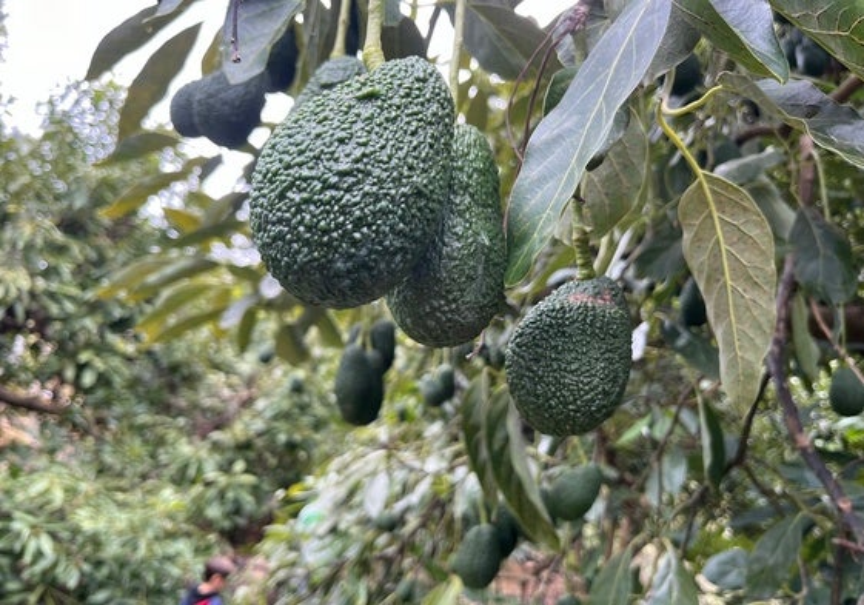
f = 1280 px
Question: What's the avocado at [354, 183]'s width? (in inches) Leave out the unit.
Answer: 3.1

Question: Can you estimate how long the green leaf at [733, 277] is? (in inches) Leave out the unit.
Answer: 4.3

Question: What's the end-to-end length of the avocado at [354, 183]? (in inches) Leave out the unit.
Answer: 4.4

Question: Compute the depth of the dark green leaf at [515, 468] in camera coordinates. (in inches) Leave out the unit.
Answer: 31.0

